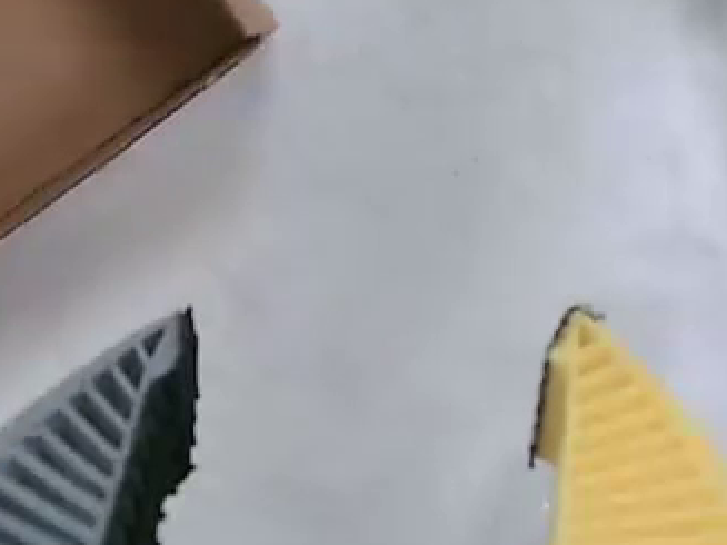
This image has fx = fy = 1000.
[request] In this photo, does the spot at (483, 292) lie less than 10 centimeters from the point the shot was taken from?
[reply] Nope.
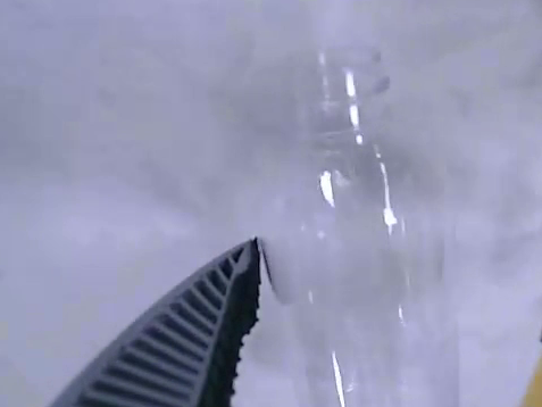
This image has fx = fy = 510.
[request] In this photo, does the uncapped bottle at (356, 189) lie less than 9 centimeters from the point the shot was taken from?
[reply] Nope.
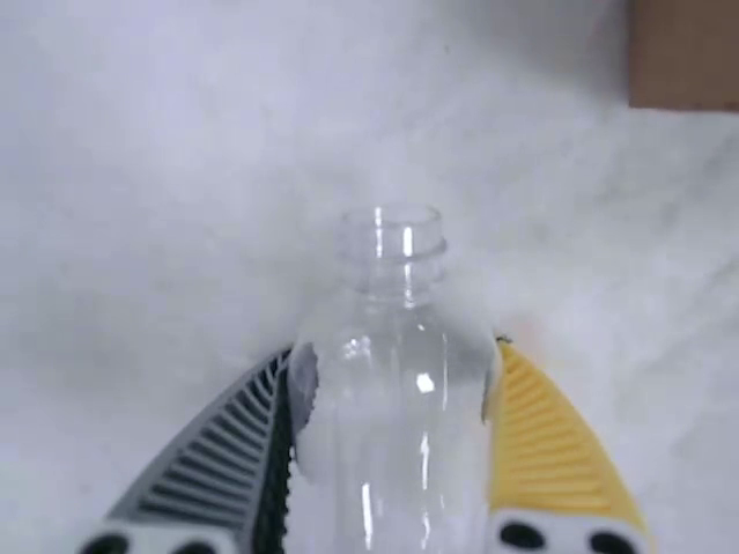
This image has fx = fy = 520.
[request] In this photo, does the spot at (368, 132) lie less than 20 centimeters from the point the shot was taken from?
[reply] Yep.
